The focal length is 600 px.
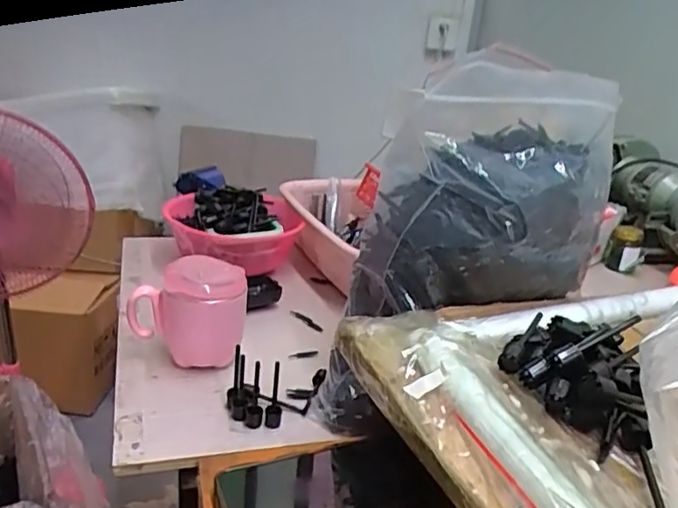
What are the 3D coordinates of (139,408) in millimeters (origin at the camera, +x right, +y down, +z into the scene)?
(-179, 139, 536)

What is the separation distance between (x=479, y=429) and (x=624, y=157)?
934 millimetres

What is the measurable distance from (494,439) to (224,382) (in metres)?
0.341

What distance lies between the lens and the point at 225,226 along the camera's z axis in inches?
30.17

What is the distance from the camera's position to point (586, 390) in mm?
329

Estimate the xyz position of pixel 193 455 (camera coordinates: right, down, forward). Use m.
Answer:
(-0.118, 0.163, 0.486)

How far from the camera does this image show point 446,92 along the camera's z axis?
1.432 ft

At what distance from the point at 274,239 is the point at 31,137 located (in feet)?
1.478

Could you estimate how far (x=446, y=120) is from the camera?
18.13 inches

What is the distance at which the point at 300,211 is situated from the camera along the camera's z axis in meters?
0.857

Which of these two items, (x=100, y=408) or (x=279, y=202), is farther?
(x=100, y=408)

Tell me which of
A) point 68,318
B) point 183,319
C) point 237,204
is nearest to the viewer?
point 183,319

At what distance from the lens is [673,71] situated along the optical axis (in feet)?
3.992

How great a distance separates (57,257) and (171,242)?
0.351 metres

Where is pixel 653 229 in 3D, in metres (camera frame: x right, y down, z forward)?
(0.494, -0.038, 0.939)

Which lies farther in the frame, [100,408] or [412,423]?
[100,408]

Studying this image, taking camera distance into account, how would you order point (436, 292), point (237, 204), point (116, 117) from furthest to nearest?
point (116, 117)
point (237, 204)
point (436, 292)

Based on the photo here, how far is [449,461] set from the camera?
306mm

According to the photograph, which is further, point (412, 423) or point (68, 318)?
point (68, 318)

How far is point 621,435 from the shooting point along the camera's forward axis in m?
0.323

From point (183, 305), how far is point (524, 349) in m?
0.321

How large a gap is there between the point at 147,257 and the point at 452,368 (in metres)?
0.596

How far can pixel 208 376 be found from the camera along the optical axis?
0.588 meters
